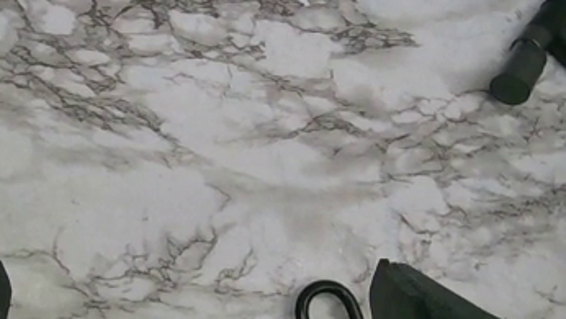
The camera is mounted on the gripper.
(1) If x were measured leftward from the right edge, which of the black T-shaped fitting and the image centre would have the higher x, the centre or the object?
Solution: the centre
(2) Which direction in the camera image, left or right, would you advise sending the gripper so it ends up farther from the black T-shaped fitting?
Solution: left
